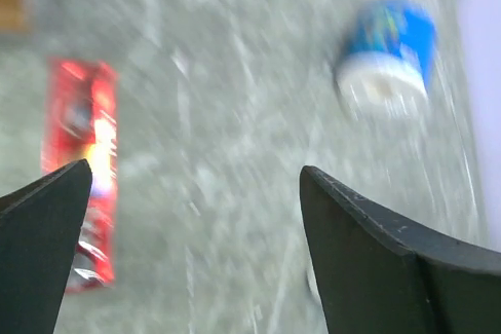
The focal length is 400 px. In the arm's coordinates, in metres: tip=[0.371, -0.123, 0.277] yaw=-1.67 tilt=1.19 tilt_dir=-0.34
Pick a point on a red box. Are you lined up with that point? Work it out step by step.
Red box: pixel (81, 117)
Spot straight below the gripper: (59, 200)
Error right in the picture ≈ 0.004 m
Error up in the picture ≈ 0.070 m
Picture right, in the arm's axes = (cos(yaw), sin(yaw)) = (cos(-1.67), sin(-1.67)) = (-0.099, -0.995)
Picture up, in the arm's axes = (-sin(yaw), cos(yaw)) = (0.995, -0.099)
Move = error right * picture right + error up * picture up = 0.004 * (-0.099, -0.995) + 0.070 * (0.995, -0.099) = (0.069, -0.011) m
New position = tip + move = (0.371, -0.123) + (0.069, -0.011) = (0.440, -0.134) m
Length of the move = sqrt(0.069^2 + (-0.011)^2) = 0.070 m
Lined up (within 0.02 m)? 0.070 >= 0.02, so no
